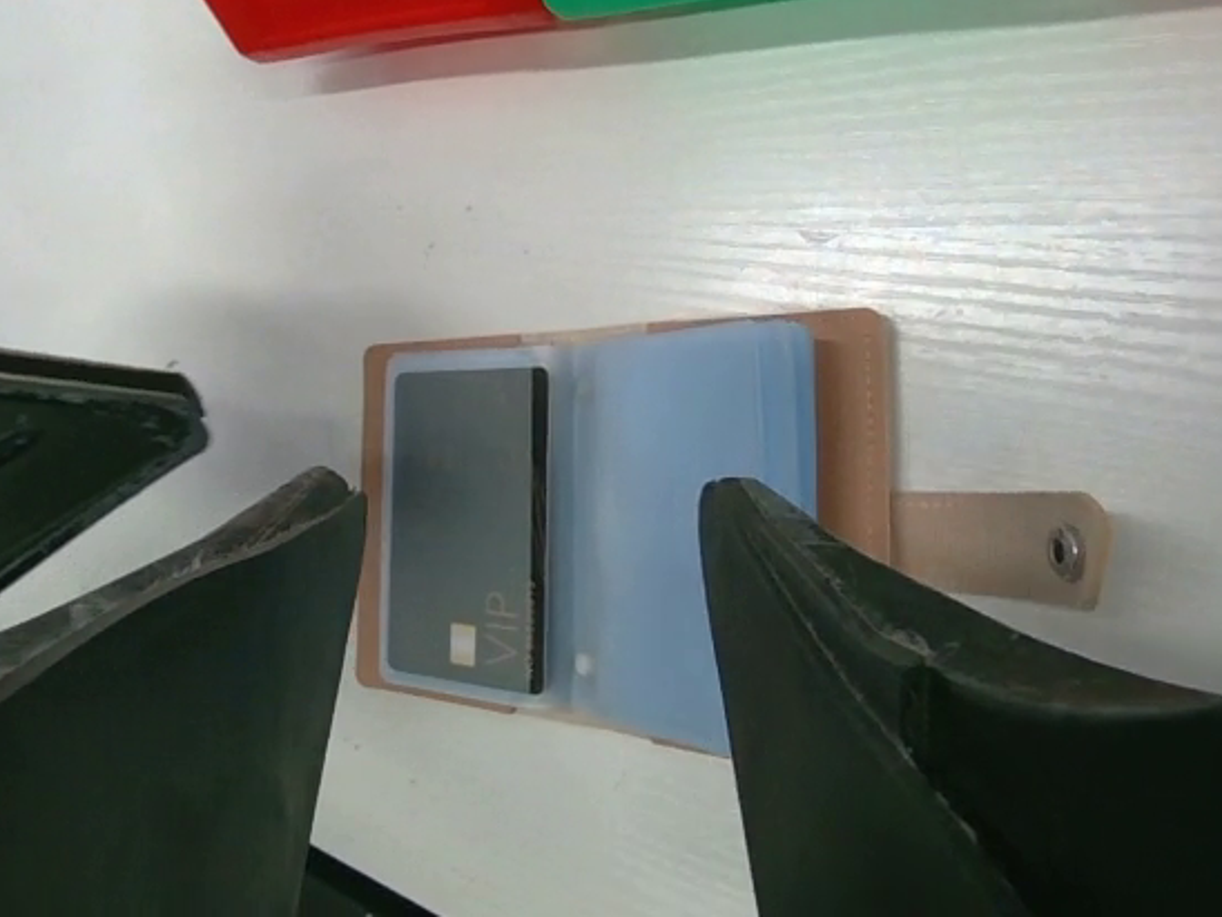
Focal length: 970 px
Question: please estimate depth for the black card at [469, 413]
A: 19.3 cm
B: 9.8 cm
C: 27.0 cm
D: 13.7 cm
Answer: C

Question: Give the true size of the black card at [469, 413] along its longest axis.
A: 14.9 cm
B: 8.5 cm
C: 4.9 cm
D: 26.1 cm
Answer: B

